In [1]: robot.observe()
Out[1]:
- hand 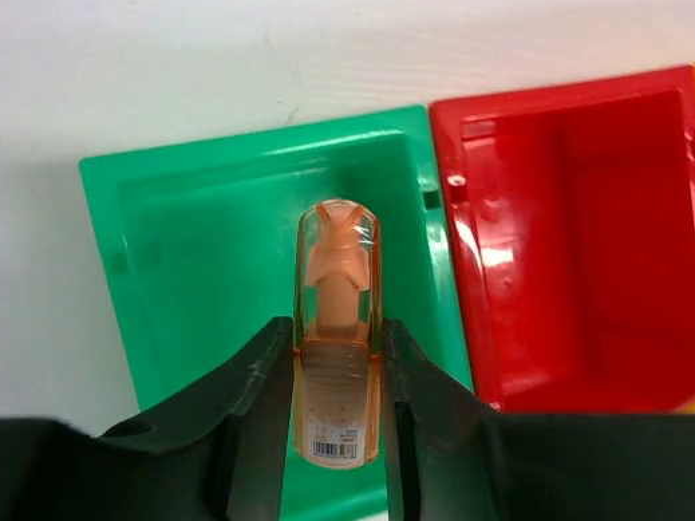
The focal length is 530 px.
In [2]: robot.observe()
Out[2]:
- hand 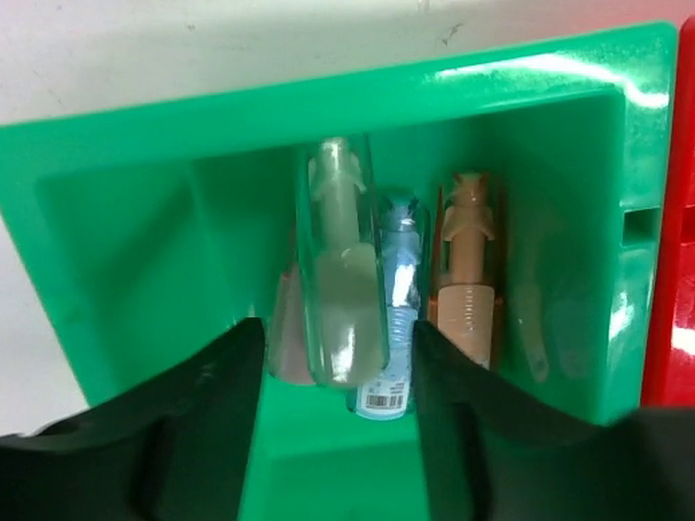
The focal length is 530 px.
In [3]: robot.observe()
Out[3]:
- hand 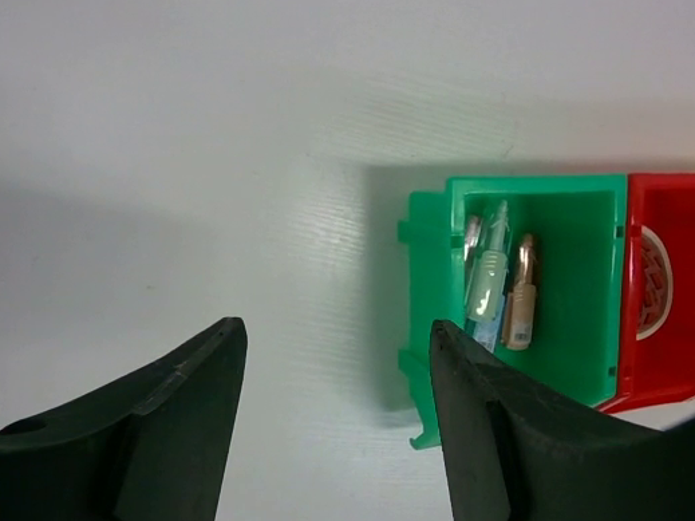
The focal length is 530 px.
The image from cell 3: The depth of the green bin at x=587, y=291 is 33 cm.
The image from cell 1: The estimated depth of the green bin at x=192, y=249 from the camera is 25 cm.
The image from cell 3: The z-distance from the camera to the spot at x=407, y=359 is 35 cm.
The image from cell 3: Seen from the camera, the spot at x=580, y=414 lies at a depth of 8 cm.
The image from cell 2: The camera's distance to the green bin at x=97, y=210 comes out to 11 cm.
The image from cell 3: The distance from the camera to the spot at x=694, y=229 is 38 cm.
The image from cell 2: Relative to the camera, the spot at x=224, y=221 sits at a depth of 17 cm.
